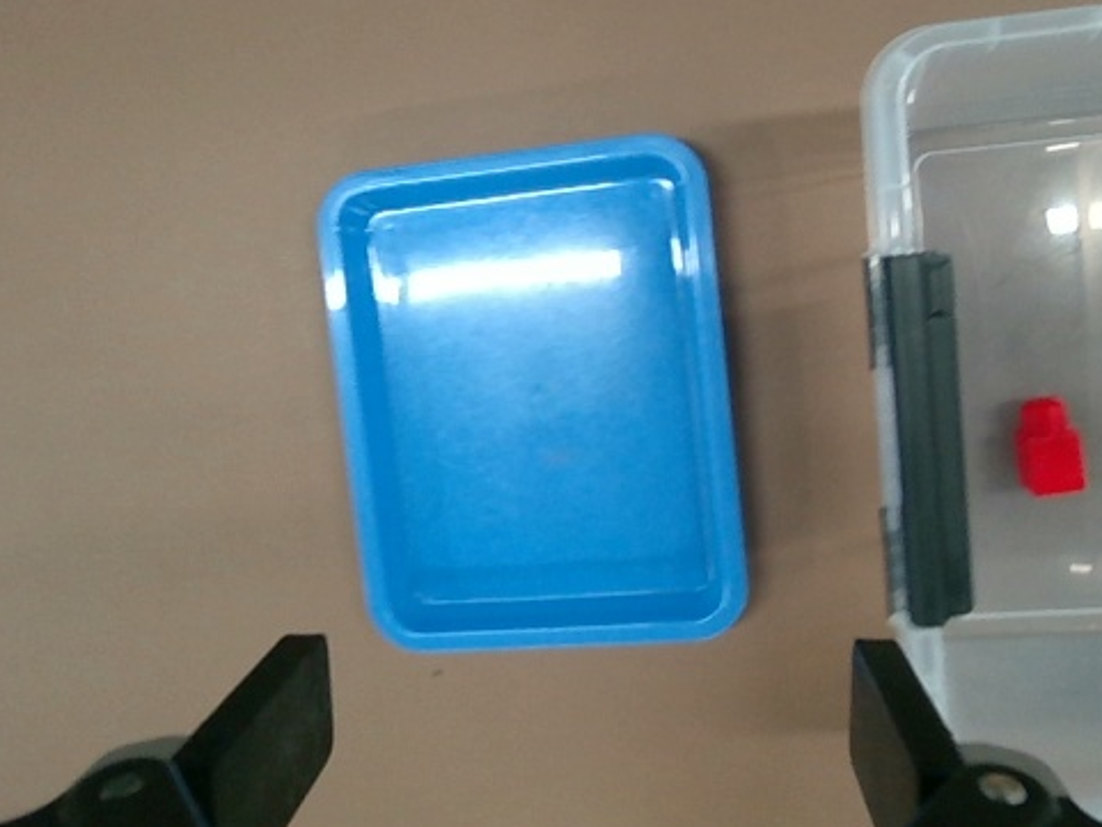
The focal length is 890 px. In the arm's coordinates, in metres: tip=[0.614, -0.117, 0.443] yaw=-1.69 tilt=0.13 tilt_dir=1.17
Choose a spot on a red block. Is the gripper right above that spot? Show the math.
Red block: pixel (1048, 447)
Going straight down, the gripper lands at: (713, 416)
Offset right in the picture ≈ 0.203 m
Offset up in the picture ≈ -0.018 m
Picture right, in the arm's axes = (cos(yaw), sin(yaw)) = (cos(-1.69), sin(-1.69)) = (-0.119, -0.993)
Picture up, in the arm's axes = (-sin(yaw), cos(yaw)) = (0.993, -0.119)
Move = offset right × picture right + offset up × picture up = 0.203 × (-0.119, -0.993) + (-0.018) × (0.993, -0.119) = (-0.042, -0.199) m
Target = tip + move = (0.614, -0.117) + (-0.042, -0.199) = (0.572, -0.316) m
Distance to move = √((-0.042)² + (-0.199)²) = 0.203 m
Lined up (within 0.02 m)? 0.203 ≥ 0.02, so no
